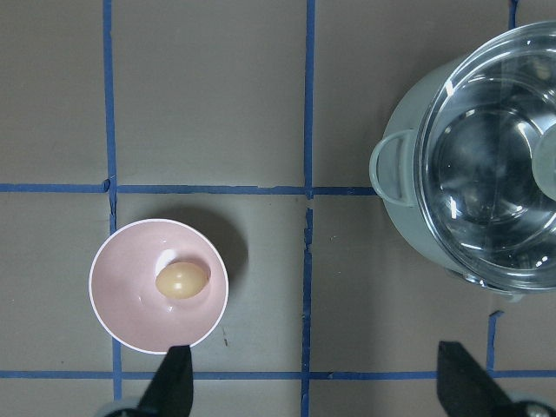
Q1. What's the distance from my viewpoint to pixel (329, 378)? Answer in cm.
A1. approximately 51.9 cm

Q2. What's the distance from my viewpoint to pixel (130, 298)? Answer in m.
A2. approximately 0.486 m

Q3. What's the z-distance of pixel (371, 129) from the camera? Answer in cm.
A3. approximately 49.0 cm

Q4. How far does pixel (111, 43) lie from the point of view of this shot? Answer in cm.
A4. approximately 47.3 cm

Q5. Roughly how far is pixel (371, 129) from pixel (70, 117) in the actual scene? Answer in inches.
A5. approximately 14.3 in

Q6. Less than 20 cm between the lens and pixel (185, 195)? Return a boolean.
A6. false

